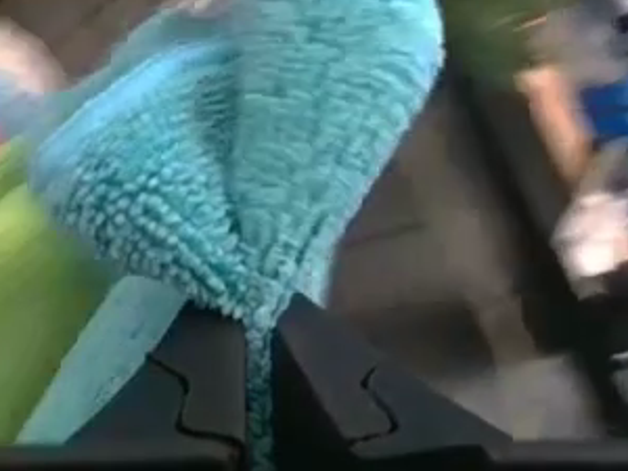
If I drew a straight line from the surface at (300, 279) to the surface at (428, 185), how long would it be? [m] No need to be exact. 0.36 meters
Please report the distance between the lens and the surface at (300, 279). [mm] 94 millimeters
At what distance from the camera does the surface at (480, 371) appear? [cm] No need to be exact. 44 centimeters
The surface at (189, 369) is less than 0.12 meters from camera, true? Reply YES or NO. YES
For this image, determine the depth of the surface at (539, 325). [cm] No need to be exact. 51 centimeters
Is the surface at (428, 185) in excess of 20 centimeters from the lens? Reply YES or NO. YES
